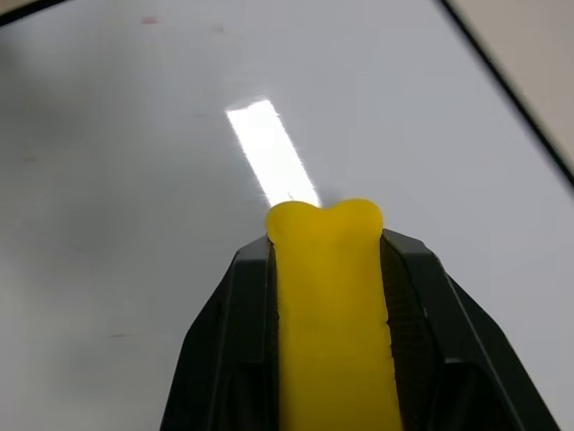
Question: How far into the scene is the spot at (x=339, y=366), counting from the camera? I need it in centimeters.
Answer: Roughly 7.7cm from the viewpoint.

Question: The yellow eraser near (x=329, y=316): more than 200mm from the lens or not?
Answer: no

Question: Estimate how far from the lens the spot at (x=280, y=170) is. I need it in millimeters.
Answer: It's roughly 132mm from the lens.

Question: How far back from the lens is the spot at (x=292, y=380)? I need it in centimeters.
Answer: It's 7.5cm away.

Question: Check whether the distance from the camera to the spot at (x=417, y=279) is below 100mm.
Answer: yes

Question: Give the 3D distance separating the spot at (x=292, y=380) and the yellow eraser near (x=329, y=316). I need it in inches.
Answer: 0.6in or so.

